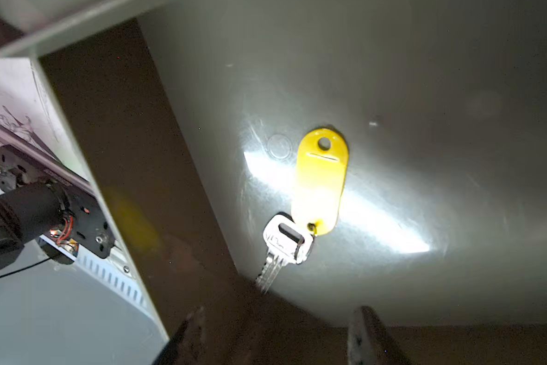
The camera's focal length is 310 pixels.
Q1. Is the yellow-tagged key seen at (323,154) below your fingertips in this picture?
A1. no

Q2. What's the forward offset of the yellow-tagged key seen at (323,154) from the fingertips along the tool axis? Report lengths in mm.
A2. 58

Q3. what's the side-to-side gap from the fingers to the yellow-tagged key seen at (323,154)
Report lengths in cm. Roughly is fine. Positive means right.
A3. 2

